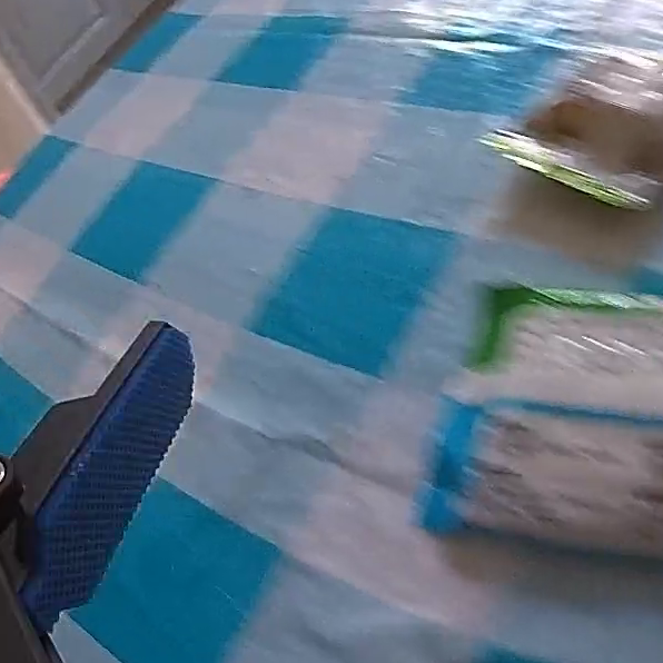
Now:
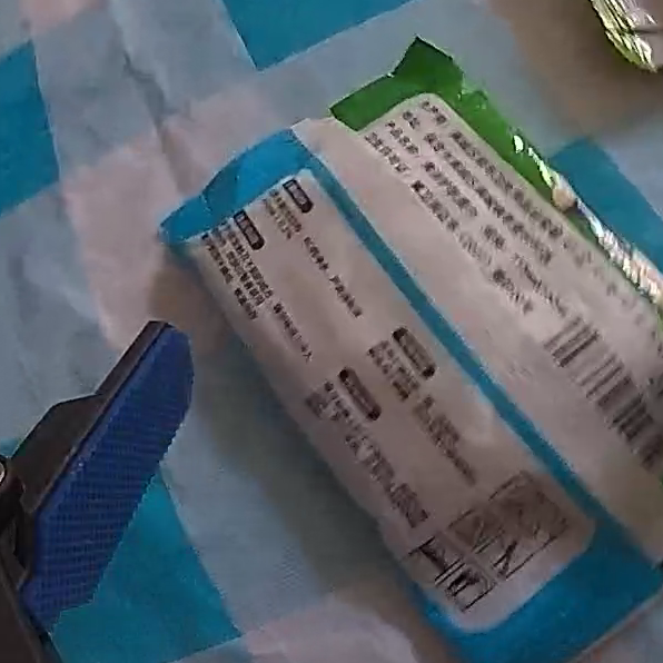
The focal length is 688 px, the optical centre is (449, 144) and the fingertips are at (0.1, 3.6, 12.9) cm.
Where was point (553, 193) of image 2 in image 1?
out of view
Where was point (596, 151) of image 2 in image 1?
[654, 273]
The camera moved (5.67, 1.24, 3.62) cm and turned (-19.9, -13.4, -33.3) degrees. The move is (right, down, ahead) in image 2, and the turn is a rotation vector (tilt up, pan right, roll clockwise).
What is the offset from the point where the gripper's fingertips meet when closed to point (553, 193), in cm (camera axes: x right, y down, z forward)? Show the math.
Same point in image 1: out of view, so can't triangulate
Estimated depth ≈ 13.1 cm
Right of the camera = (x − centre x) × depth ÷ focal length = (553 − 449) × 13.1 ÷ 688 = 2.0 cm
Down from the camera = (y − centre y) × depth ÷ focal length = (193 − 144) × 13.1 ÷ 688 = 0.9 cm
From the fingertips = (right, down, depth) − fingertips = (2.0, 0.9, 13.1) − (0.1, 3.6, 12.9) = (1.9, -2.7, 0.2) cm
Would closing now pinch that exact spot? no
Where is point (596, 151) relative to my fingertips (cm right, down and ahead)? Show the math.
Same point in image 1: (654, 273)
Lens distortion: small
With the camera's turn undone = (654, 273) rotated by (19.9, 13.4, 33.3) degrees = (781, 190)
Disparity in x = 781 − 596 = 185 px
Pixels from centre = 781 − 449 = 332 px
Depth = (focal length × move right − pixels from centre × move ahead) ÷ disparity = (688 × 5.67 − 332 × 3.62) ÷ 185 = (3900.96 − 1201.84) ÷ 185 = 2699.12 ÷ 185 = 14.6 cm
Right of the camera = (x − centre x) × depth ÷ focal length = (596 − 449) × 14.6 ÷ 688 = 3.1 cm
Down from the camera = (y − centre y) × depth ÷ focal length = (151 − 144) × 14.6 ÷ 688 = 0.1 cm
From the fingertips = (right, down, depth) − fingertips = (3.1, 0.1, 14.6) − (0.1, 3.6, 12.9) = (3.0, -3.5, 1.7) cm
Would closing now pinch that exact spot? no
